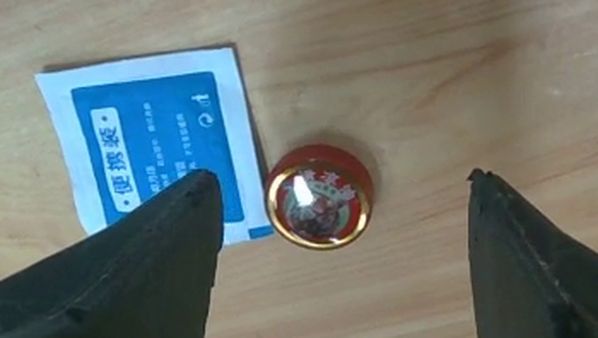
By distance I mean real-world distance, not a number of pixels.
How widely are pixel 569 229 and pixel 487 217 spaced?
68 millimetres

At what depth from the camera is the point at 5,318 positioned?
0.263 feet

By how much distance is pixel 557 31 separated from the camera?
0.498 feet

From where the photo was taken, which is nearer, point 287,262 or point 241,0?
point 241,0

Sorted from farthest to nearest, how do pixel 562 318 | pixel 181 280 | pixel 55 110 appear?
pixel 55 110 > pixel 181 280 > pixel 562 318

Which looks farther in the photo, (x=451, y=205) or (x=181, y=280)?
(x=451, y=205)

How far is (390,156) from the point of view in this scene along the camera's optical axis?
173 mm

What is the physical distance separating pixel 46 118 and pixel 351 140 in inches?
2.94

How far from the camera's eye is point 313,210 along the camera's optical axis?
0.174 m

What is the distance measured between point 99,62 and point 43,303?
3.90 inches

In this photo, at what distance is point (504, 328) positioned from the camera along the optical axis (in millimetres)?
100

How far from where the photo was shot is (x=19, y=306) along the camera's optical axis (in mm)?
85

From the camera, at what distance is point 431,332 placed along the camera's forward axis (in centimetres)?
19.5

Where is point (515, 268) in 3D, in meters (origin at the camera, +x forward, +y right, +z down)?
(0.094, 0.028, 0.013)

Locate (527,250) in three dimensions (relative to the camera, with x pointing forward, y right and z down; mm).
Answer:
(98, 31, 11)

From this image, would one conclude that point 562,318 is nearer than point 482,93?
Yes

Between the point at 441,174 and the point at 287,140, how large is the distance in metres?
0.037

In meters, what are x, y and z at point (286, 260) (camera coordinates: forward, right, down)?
(0.192, -0.003, 0.023)

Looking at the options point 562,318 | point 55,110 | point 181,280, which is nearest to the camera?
point 562,318

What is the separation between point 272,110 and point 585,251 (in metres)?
0.090

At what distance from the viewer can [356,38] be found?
16.1 cm

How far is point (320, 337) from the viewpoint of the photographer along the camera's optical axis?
20.3cm

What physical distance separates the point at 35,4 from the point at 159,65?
3.1 centimetres
